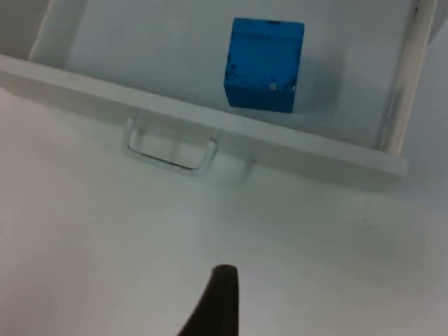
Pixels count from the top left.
Prompt: With respect to the picture, does the blue block at (264, 50) head down or up to reach the drawer handle?
Response: down

Prompt: Would you say the blue block at (264, 50) is wider than 68 mm?
Response: no

Prompt: Compared to the blue block at (264, 50), does the drawer handle lie to the left or the right in this wrist-camera image?
Response: left

